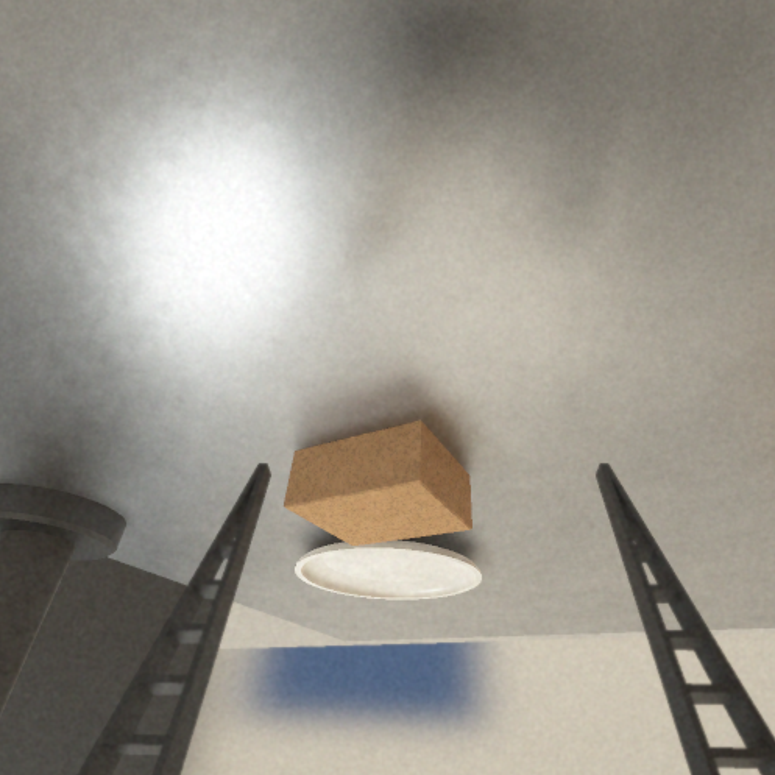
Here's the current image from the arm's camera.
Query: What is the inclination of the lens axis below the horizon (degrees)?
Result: Around 36°.
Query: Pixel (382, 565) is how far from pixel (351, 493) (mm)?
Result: Around 210 millimetres.
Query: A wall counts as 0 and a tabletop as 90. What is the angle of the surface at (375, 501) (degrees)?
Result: Around 90°.
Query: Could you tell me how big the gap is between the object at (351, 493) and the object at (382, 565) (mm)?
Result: Around 58 millimetres.
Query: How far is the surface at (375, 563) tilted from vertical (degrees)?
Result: Around 90°.
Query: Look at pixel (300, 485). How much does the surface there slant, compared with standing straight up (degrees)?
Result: Around 0°.
